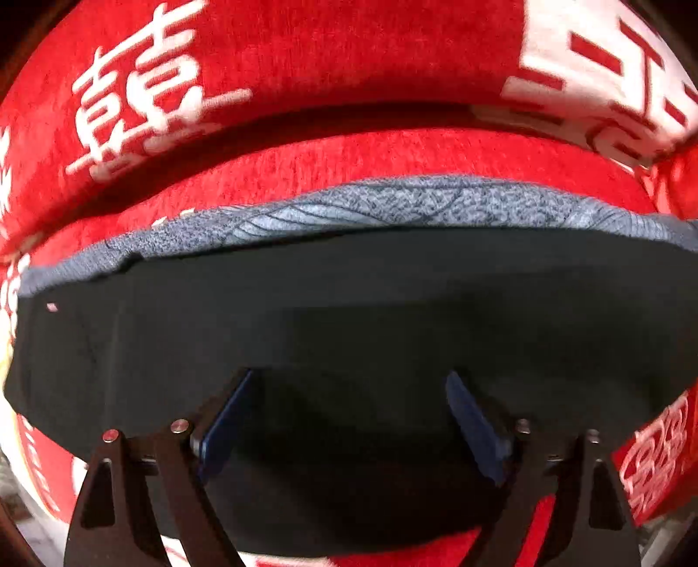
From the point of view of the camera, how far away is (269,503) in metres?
0.110

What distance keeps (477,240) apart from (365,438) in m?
0.131

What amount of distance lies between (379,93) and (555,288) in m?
0.208

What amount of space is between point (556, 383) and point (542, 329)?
0.117 ft

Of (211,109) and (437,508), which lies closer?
(437,508)

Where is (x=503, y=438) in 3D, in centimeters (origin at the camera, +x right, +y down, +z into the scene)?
(4.6, 4.3, 6.3)

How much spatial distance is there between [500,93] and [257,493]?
36.9 centimetres

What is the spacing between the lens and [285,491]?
0.375 ft

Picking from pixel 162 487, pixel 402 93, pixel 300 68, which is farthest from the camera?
pixel 402 93

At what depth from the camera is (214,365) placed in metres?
0.135

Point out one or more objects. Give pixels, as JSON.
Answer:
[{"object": "plush red sofa cover", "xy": [332, 157]}]

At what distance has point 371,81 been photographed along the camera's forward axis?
167 mm

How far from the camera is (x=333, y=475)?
117 millimetres

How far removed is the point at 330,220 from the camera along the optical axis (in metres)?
0.141

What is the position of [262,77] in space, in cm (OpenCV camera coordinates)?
(-6.7, -16.5, 14.4)

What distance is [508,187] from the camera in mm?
145

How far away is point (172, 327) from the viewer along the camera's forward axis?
0.142 metres

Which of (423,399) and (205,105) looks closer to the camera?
(423,399)
